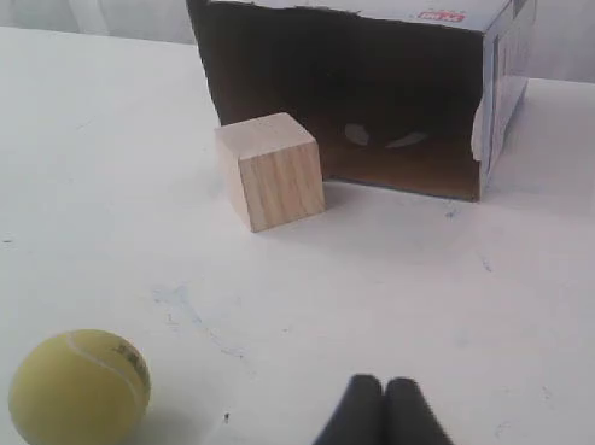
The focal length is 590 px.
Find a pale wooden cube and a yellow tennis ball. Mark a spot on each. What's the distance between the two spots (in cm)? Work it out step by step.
Pale wooden cube: at (270, 169), depth ≈ 42.3 cm
Yellow tennis ball: at (79, 393), depth ≈ 26.0 cm
Difference in the image plane ≈ 13.4 cm
Depth difference = 42.3 - 26.0 = 16.3 cm
Straight-line distance = sqrt(difference in the image plane^2 + depth difference^2) = sqrt(13.4^2 + 16.3^2) = 21.1 cm
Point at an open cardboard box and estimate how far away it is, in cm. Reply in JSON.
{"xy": [361, 85], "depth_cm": 44.6}
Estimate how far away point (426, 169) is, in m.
0.467
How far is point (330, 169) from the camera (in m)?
0.502
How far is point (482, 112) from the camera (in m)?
0.422
